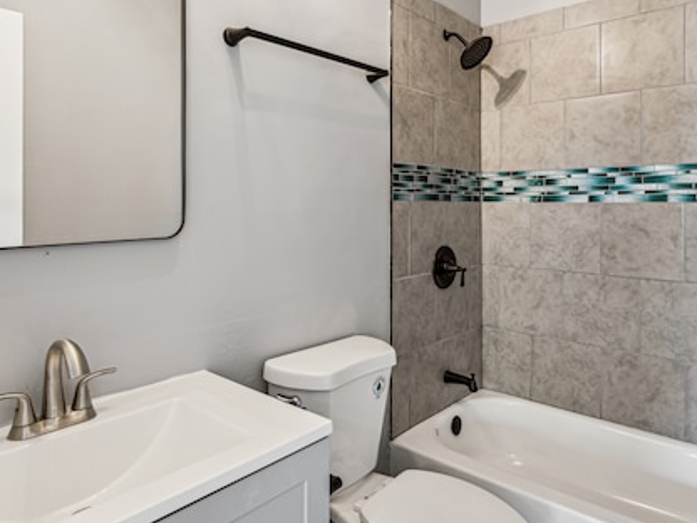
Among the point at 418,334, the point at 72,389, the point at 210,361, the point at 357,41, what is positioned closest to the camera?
the point at 72,389

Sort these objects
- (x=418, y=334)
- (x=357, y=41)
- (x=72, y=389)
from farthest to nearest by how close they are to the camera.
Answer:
(x=418, y=334) → (x=357, y=41) → (x=72, y=389)

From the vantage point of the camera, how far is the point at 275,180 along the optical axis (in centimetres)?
154

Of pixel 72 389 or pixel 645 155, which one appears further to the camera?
pixel 645 155

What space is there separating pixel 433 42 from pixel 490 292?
1.20 metres

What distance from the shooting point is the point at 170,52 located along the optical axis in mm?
1269

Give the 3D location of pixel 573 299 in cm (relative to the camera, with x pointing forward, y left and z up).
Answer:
(224, -101, -16)

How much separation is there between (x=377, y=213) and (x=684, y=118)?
124 cm

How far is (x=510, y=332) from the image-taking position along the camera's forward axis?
2.45 meters

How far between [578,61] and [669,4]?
377 mm

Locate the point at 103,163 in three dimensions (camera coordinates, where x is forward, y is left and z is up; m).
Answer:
(1.19, 0.56, 0.23)

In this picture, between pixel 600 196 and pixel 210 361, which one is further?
pixel 600 196

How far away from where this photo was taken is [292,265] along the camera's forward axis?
63.6 inches

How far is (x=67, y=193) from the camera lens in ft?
3.72

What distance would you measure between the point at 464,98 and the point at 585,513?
1721mm

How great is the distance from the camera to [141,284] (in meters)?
1.27

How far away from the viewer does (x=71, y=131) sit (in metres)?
1.14

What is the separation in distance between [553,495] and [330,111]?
145 centimetres

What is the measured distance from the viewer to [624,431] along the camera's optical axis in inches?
81.2

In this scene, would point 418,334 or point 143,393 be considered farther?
point 418,334

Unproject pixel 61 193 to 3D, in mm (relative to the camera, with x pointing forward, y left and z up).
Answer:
(1125, 619, 150)

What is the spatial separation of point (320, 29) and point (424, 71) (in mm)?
588

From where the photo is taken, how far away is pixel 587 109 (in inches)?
83.6
